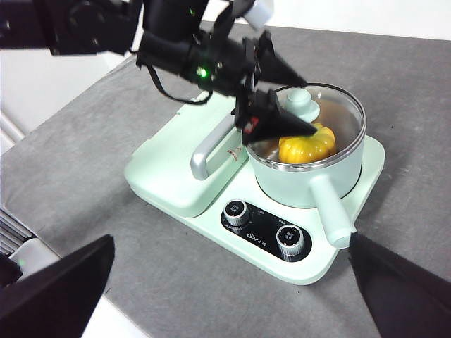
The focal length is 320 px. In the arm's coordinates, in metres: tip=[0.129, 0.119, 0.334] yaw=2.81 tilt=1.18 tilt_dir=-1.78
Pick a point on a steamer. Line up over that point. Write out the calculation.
Steamer: pixel (303, 184)
Spot straight below the gripper: below the image
Gap right in the image ≈ 0.033 m
Gap up in the image ≈ 0.198 m
Image right, in the arm's axes = (cos(yaw), sin(yaw)) = (cos(2.81), sin(2.81)) = (-0.946, 0.326)
Image up, in the arm's axes = (-sin(yaw), cos(yaw)) = (-0.326, -0.946)
Move = gap right · image right + gap up · image up = 0.033 · (-0.946, 0.326) + 0.198 · (-0.326, -0.946) = (-0.096, -0.177) m
Target = tip + move = (0.129, 0.119) + (-0.096, -0.177) = (0.033, -0.058) m
Length of the move = √((-0.096)² + (-0.177)²) = 0.201 m
Lined up already (within 0.02 m)? 0.201 ≥ 0.02, so no
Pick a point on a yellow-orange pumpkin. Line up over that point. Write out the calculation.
Yellow-orange pumpkin: pixel (306, 147)
Spot straight below the gripper: below the image
Gap right in the image ≈ 0.048 m
Gap up in the image ≈ 0.262 m
Image right, in the arm's axes = (cos(yaw), sin(yaw)) = (cos(2.81), sin(2.81)) = (-0.946, 0.326)
Image up, in the arm's axes = (-sin(yaw), cos(yaw)) = (-0.326, -0.946)
Move = gap right · image right + gap up · image up = 0.048 · (-0.946, 0.326) + 0.262 · (-0.326, -0.946) = (-0.131, -0.232) m
Target = tip + move = (0.129, 0.119) + (-0.131, -0.232) = (-0.002, -0.113) m
Length of the move = √((-0.131)² + (-0.232)²) = 0.266 m
Lined up already (within 0.02 m)? 0.266 ≥ 0.02, so no
